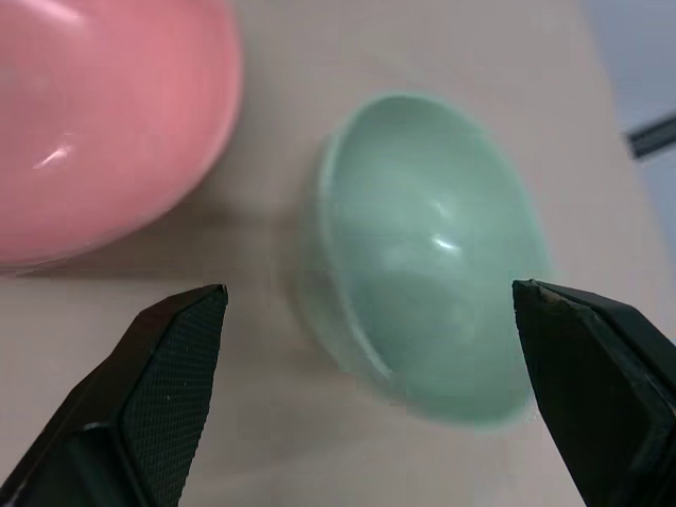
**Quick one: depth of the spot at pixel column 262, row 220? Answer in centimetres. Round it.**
18 cm

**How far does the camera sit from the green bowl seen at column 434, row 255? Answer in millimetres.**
225 mm

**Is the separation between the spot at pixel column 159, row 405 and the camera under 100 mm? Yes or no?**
yes

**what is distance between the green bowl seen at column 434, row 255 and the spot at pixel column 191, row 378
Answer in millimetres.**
167 mm

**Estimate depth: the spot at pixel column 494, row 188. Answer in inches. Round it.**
9 in

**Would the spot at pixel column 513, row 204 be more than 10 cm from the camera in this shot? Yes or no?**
yes

